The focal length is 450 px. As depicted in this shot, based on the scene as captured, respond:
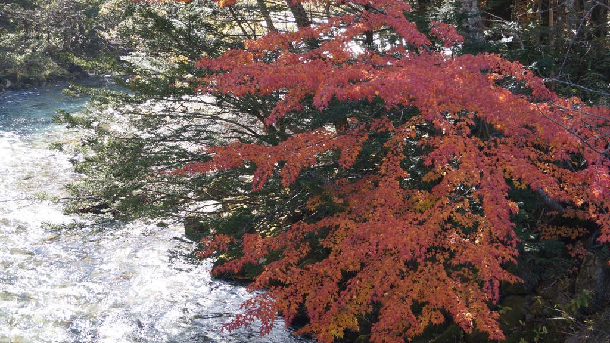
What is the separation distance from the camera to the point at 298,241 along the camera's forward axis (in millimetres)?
8820

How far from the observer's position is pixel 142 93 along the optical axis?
33.0 feet

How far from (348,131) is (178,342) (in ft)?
17.6

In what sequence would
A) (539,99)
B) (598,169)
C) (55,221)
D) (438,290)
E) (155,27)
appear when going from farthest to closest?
(55,221) > (155,27) > (539,99) > (438,290) > (598,169)

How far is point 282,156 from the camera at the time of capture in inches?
318

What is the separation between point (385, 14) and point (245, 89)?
3550 mm

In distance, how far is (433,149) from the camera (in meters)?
8.71

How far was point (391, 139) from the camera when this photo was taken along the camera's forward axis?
8.62 m

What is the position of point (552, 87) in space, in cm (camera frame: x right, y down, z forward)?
(561, -190, 1012)

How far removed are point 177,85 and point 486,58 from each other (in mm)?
6827

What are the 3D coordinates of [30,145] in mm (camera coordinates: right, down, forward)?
(-11226, -1048, 18281)

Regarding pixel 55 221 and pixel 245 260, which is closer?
pixel 245 260

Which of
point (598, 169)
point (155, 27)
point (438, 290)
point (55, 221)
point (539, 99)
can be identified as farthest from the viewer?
point (55, 221)

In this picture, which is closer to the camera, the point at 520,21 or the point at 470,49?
the point at 470,49

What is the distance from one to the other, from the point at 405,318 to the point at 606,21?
943 cm

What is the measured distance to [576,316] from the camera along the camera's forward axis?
678 cm

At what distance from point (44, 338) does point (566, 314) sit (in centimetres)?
939

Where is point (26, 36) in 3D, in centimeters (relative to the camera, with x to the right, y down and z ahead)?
(-1723, -833, 2764)

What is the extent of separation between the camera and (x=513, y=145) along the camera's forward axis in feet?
24.3

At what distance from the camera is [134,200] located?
32.0ft

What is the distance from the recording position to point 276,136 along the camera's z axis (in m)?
10.7

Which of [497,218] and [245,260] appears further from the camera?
[245,260]

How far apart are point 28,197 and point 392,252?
12.8 meters
